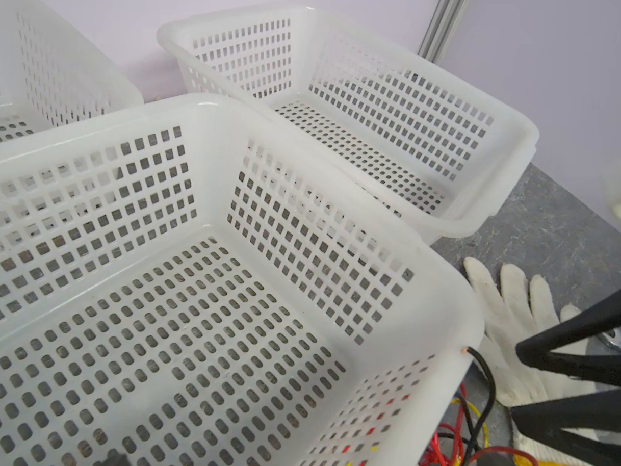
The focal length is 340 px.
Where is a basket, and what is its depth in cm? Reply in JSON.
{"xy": [435, 143], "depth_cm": 44.2}
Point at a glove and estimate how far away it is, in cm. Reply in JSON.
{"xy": [520, 313], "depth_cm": 36.0}
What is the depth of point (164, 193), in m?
0.290
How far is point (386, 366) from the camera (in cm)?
25.3
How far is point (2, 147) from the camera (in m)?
0.197
